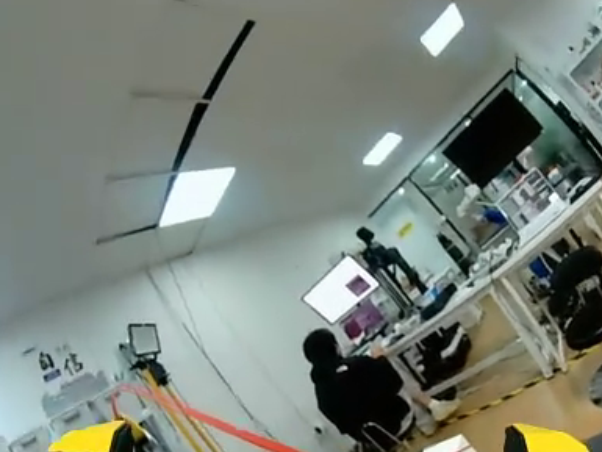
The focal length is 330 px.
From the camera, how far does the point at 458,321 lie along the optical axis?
11.187 feet

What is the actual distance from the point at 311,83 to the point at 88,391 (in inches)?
115.57

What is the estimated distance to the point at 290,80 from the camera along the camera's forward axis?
2.36 m

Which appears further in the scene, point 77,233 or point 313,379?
point 77,233

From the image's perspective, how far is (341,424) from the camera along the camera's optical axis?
61.92 inches

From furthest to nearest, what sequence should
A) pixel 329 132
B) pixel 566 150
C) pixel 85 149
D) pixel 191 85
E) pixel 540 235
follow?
pixel 566 150 → pixel 329 132 → pixel 191 85 → pixel 85 149 → pixel 540 235

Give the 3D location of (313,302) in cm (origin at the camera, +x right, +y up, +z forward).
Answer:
(10.4, -64.2, 272.0)

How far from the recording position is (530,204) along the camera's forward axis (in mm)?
1583

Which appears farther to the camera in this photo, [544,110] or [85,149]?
[544,110]

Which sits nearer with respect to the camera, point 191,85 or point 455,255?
point 191,85

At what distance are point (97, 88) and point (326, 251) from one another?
400.9 cm

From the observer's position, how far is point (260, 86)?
2213 millimetres

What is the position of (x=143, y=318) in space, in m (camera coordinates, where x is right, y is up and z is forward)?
(-1.396, -0.749, 2.572)

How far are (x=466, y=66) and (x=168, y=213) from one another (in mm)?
4224

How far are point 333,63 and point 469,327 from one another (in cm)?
322.1

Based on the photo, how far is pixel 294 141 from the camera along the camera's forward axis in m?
3.13

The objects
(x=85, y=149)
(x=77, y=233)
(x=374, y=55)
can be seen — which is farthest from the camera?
(x=374, y=55)

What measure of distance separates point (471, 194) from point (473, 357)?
1.55 metres

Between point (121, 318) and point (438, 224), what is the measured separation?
15.944 ft

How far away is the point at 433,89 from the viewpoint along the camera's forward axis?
4001 millimetres

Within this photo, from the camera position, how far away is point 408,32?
2.62 m

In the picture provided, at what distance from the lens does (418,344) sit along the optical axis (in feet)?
9.75

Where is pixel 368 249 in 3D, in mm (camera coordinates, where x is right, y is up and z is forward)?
(703, -238, 3409)
